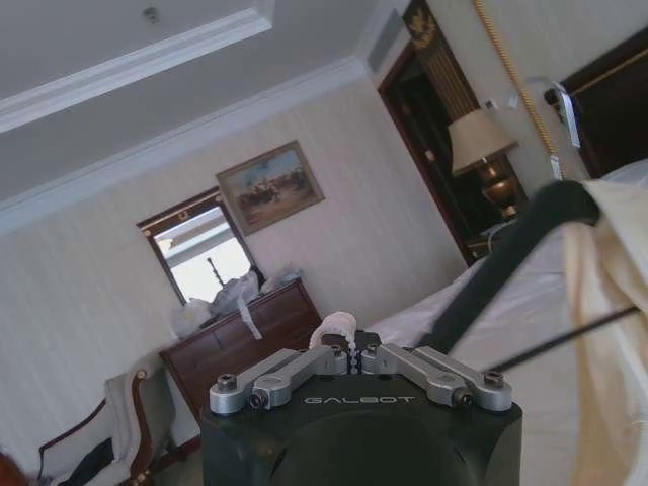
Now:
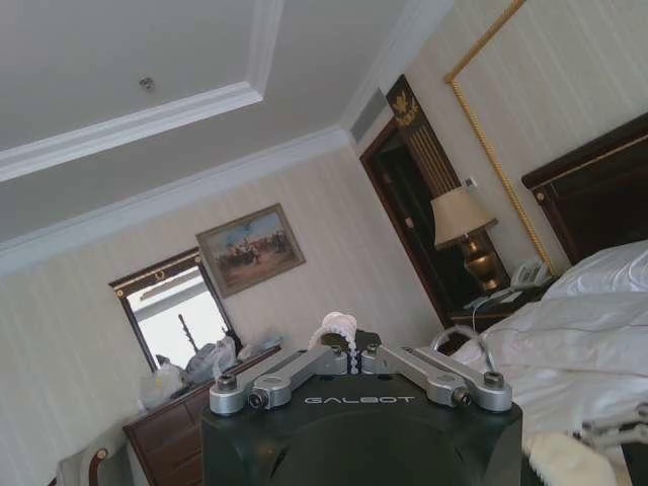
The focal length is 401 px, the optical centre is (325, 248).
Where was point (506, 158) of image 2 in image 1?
[528, 73]
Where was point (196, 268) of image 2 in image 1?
[218, 208]
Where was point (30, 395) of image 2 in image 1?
[76, 327]
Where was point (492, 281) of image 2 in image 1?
[511, 207]
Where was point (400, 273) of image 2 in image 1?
[420, 207]
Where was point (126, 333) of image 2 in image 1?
[155, 269]
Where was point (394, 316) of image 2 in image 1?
[414, 250]
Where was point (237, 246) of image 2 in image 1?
[256, 185]
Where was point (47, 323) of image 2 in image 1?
[83, 263]
